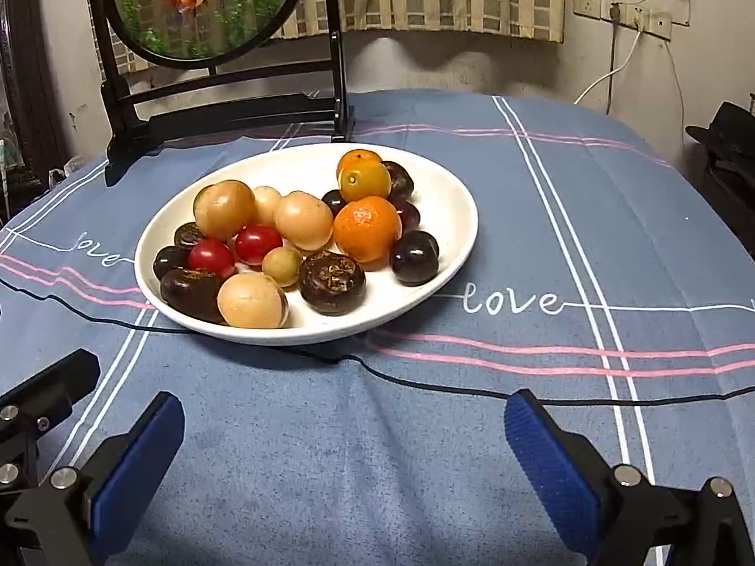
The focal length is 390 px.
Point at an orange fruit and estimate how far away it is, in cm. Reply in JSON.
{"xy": [367, 226], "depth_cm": 24.2}
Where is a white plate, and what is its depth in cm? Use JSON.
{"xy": [448, 206], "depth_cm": 28.9}
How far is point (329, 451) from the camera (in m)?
0.172
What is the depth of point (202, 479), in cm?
16.4
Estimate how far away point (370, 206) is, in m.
0.245
